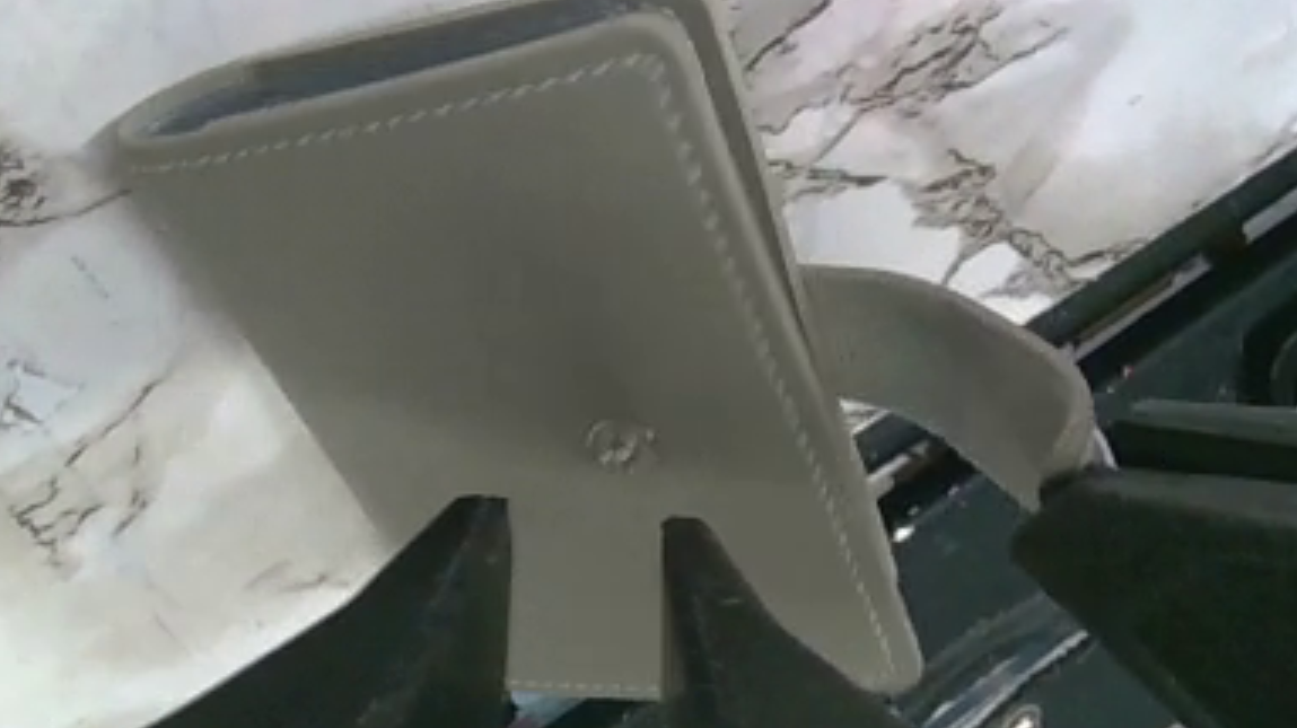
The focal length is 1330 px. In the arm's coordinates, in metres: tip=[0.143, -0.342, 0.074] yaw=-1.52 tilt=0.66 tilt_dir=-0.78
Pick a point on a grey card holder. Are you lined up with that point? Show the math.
Grey card holder: pixel (519, 316)
Going straight down, the gripper lands at: (475, 449)
Offset right in the image ≈ 0.002 m
Offset up in the image ≈ 0.022 m
Image right, in the arm's axes = (cos(yaw), sin(yaw)) = (cos(-1.52), sin(-1.52)) = (0.051, -0.999)
Image up, in the arm's axes = (-sin(yaw), cos(yaw)) = (0.999, 0.051)
Move = offset right × image right + offset up × image up = 0.002 × (0.051, -0.999) + 0.022 × (0.999, 0.051) = (0.022, -0.001) m
New position = tip + move = (0.143, -0.342) + (0.022, -0.001) = (0.165, -0.343) m
Length of the move = √(0.022² + (-0.001)²) = 0.022 m
Lined up (within 0.02 m)? 0.022 ≥ 0.02, so no
